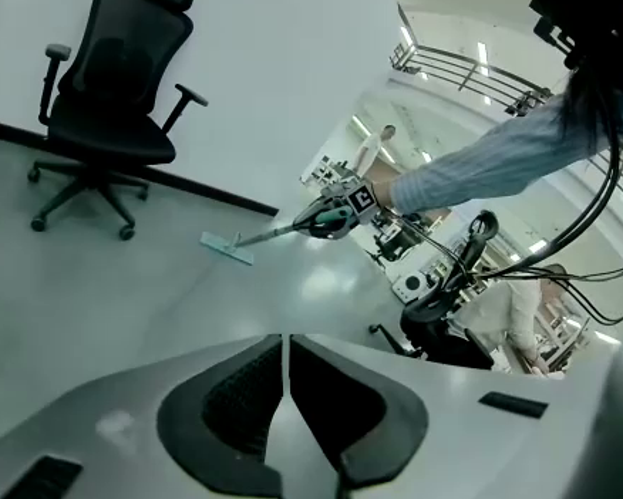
Q: Is it the case that point (258, 312) lies farther from the camera than point (171, 339)? Yes or no?
A: yes
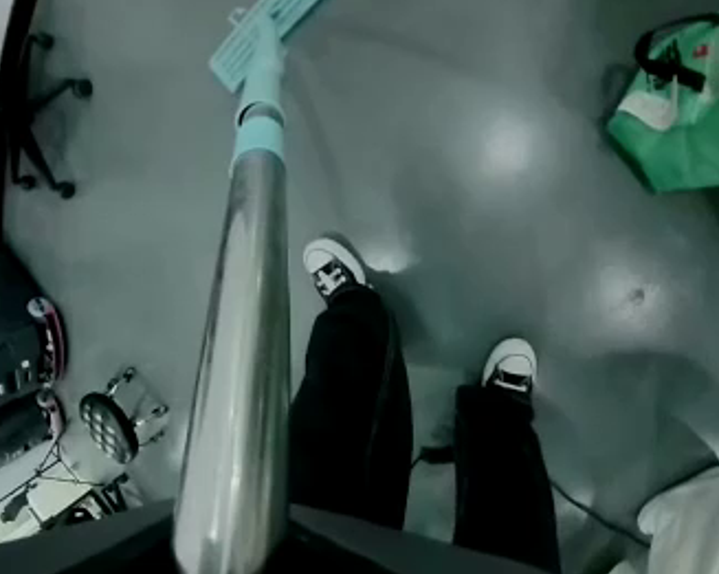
Q: Is it the case that point (133, 168) lies farther from the camera than point (7, 438)? Yes or no?
A: no
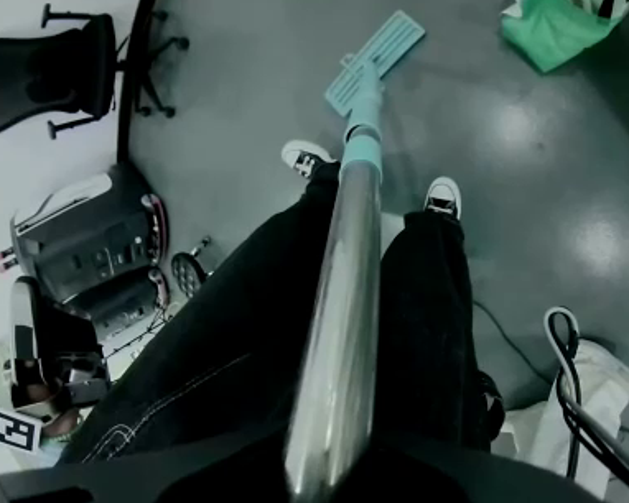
Q: Is it the case that point (507, 96) lies farther from the camera than point (97, 214)? Yes or no?
A: no
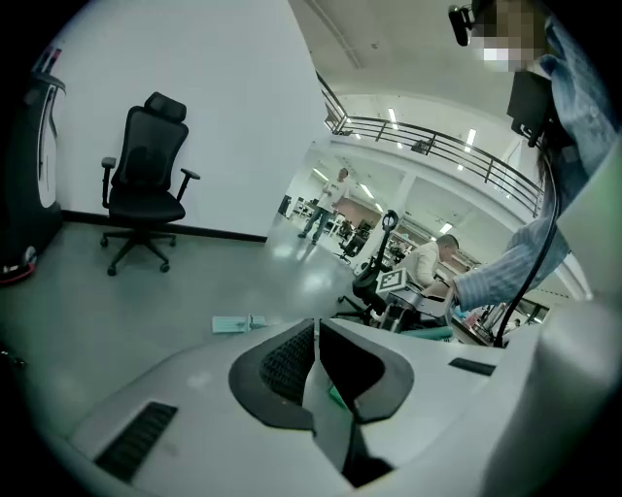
Q: Is it the case that point (450, 256) lies farther from the camera than point (363, 181)? Yes or no?
A: no
